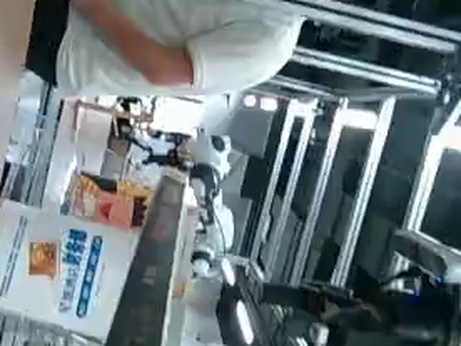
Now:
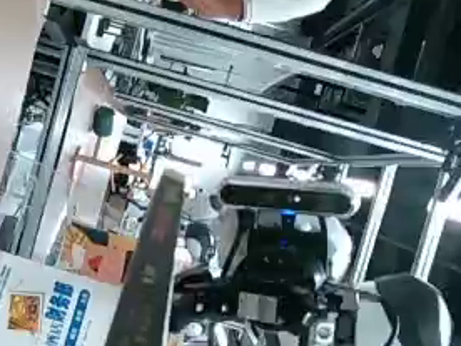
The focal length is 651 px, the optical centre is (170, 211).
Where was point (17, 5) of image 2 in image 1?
out of view
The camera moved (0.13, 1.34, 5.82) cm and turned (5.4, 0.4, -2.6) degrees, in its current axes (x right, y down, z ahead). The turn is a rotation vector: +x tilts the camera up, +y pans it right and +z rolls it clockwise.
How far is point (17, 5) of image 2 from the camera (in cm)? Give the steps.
Match in image 1: out of view, so can't triangulate
Depth by eye ≈ 106.5 cm
